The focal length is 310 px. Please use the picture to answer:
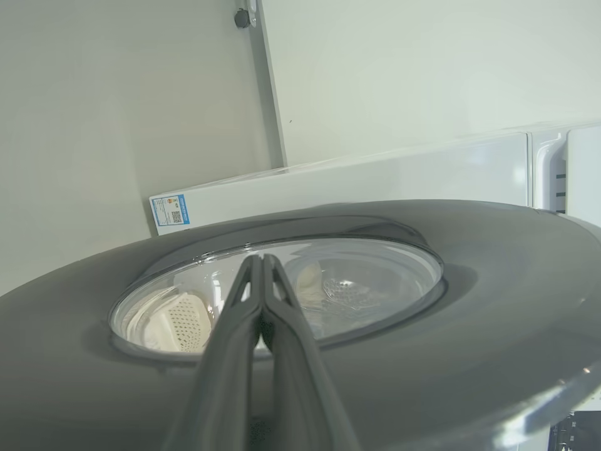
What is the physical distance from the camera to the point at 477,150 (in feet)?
1.329

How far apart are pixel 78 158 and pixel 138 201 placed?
15.2 centimetres

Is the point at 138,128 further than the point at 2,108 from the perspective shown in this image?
Yes

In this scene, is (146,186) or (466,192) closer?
(466,192)

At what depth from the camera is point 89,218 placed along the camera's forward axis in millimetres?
558

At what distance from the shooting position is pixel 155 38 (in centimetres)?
76.2

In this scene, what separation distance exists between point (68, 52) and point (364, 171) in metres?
0.636

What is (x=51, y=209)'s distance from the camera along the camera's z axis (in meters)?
0.496

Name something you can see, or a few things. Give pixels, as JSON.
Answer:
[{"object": "open door", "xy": [485, 282]}]

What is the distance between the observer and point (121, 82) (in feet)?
2.159

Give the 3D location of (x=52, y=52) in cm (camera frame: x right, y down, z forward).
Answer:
(-48.7, -34.5, 52.5)

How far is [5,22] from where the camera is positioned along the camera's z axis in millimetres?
454

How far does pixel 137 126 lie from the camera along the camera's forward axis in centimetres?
68.4

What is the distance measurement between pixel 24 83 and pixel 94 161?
17.9 centimetres

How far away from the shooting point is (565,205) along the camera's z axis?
379 mm

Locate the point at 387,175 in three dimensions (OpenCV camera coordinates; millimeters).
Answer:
(125, -72, 461)

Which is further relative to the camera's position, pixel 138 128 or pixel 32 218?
pixel 138 128

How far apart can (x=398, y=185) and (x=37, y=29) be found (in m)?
0.720
